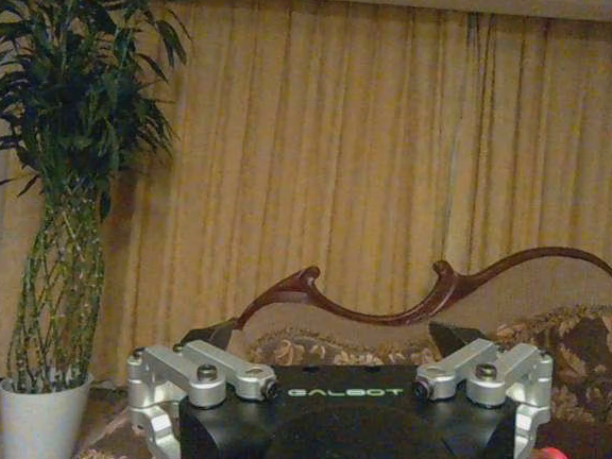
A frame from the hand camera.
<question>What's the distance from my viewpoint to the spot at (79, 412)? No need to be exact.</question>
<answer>About 1.7 m</answer>
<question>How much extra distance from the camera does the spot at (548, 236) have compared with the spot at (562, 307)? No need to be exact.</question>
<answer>About 0.8 m</answer>
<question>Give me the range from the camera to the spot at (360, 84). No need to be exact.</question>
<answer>About 2.3 m</answer>
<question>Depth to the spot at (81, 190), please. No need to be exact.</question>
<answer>About 1.7 m</answer>
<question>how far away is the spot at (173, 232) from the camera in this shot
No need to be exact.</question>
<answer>About 2.3 m</answer>
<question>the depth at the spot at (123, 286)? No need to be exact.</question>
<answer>About 2.3 m</answer>
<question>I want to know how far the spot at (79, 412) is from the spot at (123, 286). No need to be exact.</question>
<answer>About 0.8 m</answer>
